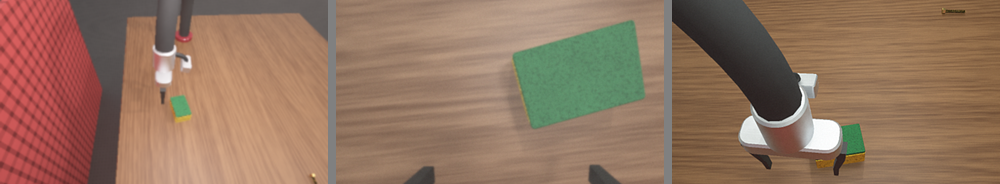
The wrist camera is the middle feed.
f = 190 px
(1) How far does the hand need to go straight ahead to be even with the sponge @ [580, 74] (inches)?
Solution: 0.7 in.
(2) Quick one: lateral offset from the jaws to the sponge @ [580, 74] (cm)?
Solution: Right 4.7 cm.
